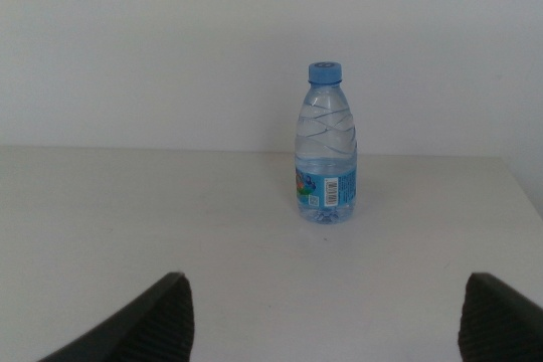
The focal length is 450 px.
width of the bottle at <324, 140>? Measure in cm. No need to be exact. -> 6
